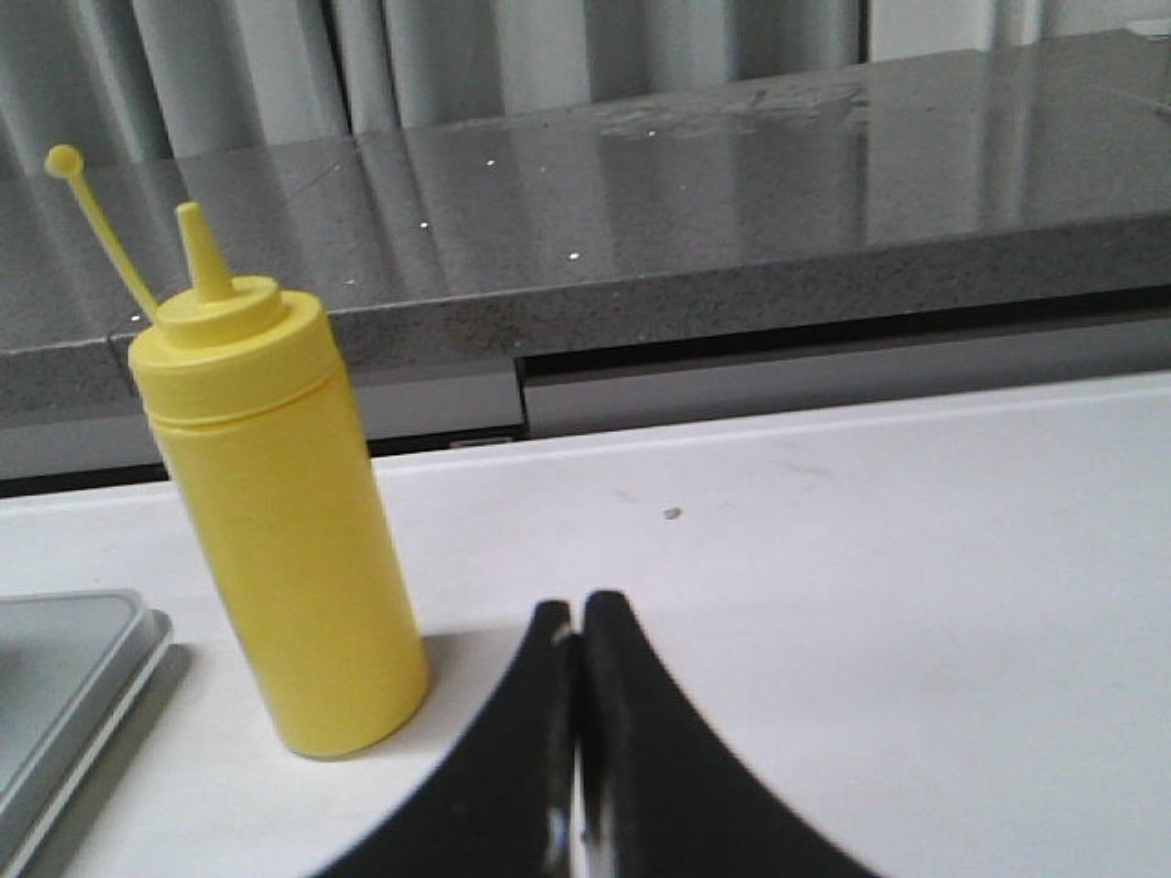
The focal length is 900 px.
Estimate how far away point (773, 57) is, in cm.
105.5
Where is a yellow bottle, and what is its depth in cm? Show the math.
Pixel: (238, 366)
Edge pixels: (168, 464), (349, 391)
Apparent size = sqrt((349 - 168)^2 + (464 - 391)^2) = 195 px
Real size ≈ 6.0 cm
Distance = focal length * real size / apparent size = 900 * 6.0 / 195 = 27.7 cm
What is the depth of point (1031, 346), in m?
0.513
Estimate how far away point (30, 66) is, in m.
1.062
